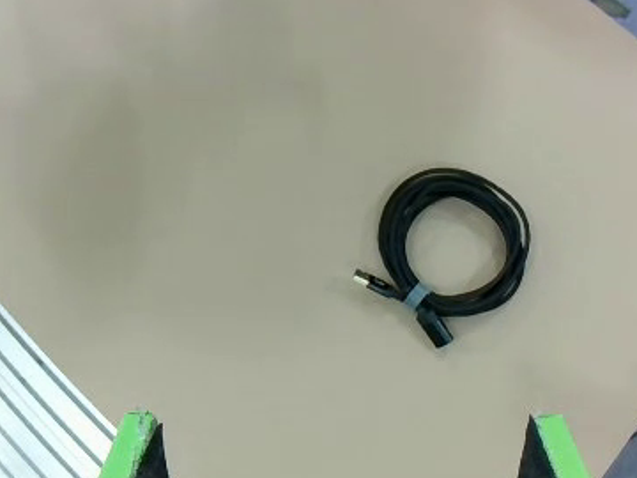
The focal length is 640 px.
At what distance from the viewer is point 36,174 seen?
1.823ft

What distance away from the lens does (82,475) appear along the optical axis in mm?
625

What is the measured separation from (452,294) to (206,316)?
7.91 inches

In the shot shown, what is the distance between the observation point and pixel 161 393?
1.649 ft

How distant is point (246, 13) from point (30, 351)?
0.426 meters

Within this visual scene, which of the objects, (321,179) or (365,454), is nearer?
(365,454)

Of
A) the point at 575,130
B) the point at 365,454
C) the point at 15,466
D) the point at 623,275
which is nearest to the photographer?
the point at 365,454

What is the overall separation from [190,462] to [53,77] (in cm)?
38.3

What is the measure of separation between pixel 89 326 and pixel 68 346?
0.084 feet

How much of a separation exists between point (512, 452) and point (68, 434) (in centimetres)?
45.3

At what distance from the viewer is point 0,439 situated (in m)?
0.635

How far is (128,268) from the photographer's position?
53.0 centimetres

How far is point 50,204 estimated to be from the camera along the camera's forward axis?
1.796 ft

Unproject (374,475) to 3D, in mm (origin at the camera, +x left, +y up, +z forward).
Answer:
(-44, -185, 482)

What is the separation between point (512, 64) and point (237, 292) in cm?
32.6

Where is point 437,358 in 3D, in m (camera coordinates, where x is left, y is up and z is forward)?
(-0.096, -0.095, 0.505)

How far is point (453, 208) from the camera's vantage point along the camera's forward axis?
53.7cm

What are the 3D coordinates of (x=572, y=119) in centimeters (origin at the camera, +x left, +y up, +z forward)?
(-23.3, 11.1, 55.7)

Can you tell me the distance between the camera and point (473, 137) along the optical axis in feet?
1.814

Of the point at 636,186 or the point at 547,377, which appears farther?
the point at 636,186

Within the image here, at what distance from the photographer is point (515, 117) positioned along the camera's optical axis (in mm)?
557

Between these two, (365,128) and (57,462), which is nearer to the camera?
(365,128)

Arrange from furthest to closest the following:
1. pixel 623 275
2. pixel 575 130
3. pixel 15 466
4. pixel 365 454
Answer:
pixel 15 466 > pixel 575 130 > pixel 623 275 > pixel 365 454
